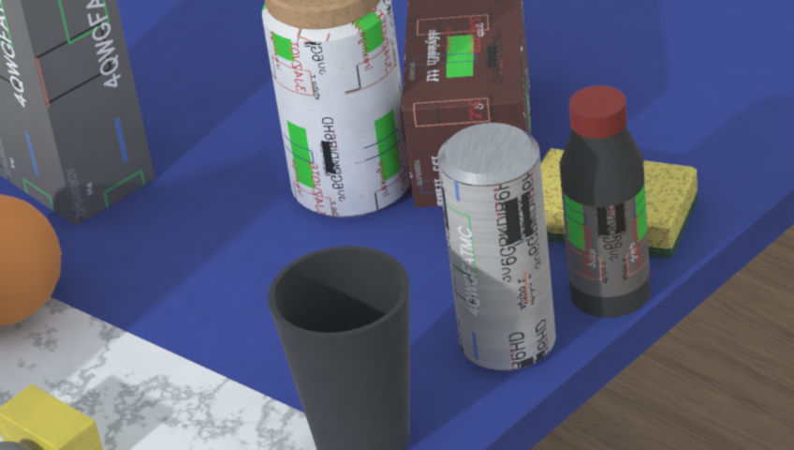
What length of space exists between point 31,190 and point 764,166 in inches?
17.74

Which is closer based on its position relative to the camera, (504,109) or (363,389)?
(363,389)

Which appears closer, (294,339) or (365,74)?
(294,339)

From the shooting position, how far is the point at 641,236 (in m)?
1.236

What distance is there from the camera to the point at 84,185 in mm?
1372

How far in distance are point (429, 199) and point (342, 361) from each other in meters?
0.248

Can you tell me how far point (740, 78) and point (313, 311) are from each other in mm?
386

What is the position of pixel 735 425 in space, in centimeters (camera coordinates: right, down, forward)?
(32.9, 19.4, 219.7)

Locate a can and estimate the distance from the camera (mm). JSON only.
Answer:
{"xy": [497, 246], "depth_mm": 1174}

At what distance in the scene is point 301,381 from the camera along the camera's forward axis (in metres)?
1.150

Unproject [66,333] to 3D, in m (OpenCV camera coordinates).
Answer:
(-0.190, 0.062, 1.300)

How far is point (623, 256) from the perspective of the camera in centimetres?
123.4

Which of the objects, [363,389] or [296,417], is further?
[296,417]

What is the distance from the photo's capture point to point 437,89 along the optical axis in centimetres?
132.8

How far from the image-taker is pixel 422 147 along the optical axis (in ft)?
4.365

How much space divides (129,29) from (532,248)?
1.554ft

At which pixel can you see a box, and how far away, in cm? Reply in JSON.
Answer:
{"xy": [460, 79], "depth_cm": 133.4}

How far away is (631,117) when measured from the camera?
1408 millimetres

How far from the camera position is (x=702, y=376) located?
2257 mm
